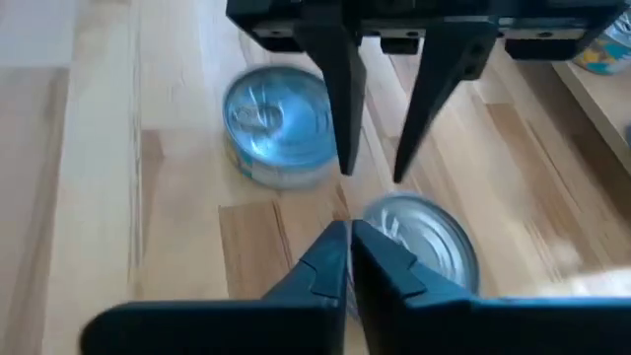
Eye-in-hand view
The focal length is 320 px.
Query: Does pixel 305,25 or pixel 313,265 sit farther from the camera? Tell me briefly.
Result: From the camera's viewpoint, the farther of pixel 305,25 and pixel 313,265 is pixel 305,25.
Query: pixel 23,320 further than 0.1 m from cam
Result: Yes.
Query: Which one is deeper in the image, pixel 39,177 or pixel 608,283? Tell me briefly.
Result: Of the two, pixel 608,283 and pixel 39,177, the farther is pixel 608,283.
Query: How far away from the viewer does pixel 573,44 sit? Tell me briefly.
Result: The estimated depth of pixel 573,44 from the camera is 0.156 m.
Query: How far away does pixel 332,85 sit from the point where this was shot? Tell me briefly.
Result: The camera sees pixel 332,85 at a depth of 0.166 m.
Query: how far apart pixel 23,320 and pixel 39,177
Tell me briefly.
Result: As the crow flies, pixel 23,320 to pixel 39,177 is 0.080 m.
